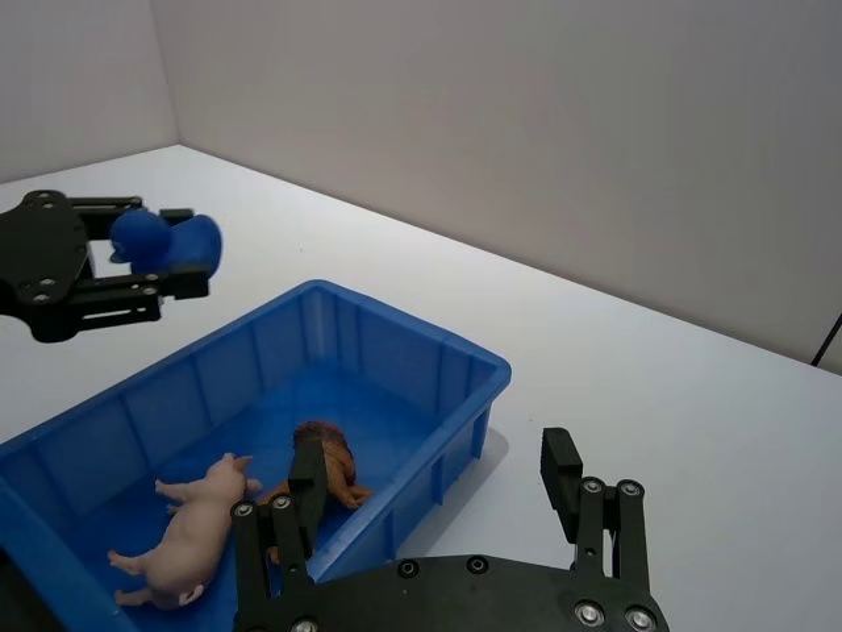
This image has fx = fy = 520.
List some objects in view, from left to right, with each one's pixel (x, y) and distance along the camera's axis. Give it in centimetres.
1. pink toy pig: [179, 569], 25.2 cm
2. brown toy animal: [341, 473], 30.5 cm
3. blue plastic bin: [412, 398], 39.2 cm

